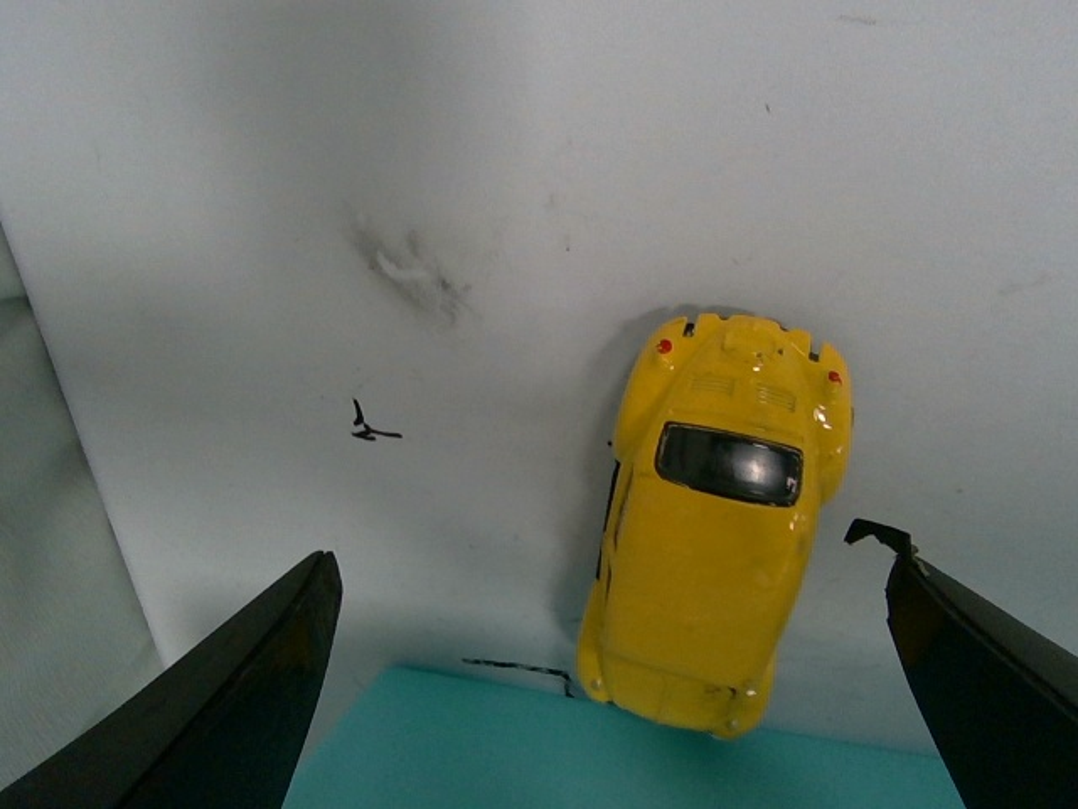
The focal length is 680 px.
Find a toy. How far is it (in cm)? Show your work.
Pixel: (735, 420)
Endpoints: (610, 493), (808, 546)
Apparent span = √((808 − 610)² + (546 − 493)²) = 205 px
Actual span ≈ 3.9 cm
Distance from the camera = focal length × actual span ÷ apparent span = 680 × 3.9 ÷ 205 = 12.9 cm
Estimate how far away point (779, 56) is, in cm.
12.3
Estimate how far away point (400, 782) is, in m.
0.17
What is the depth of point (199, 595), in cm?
22.5
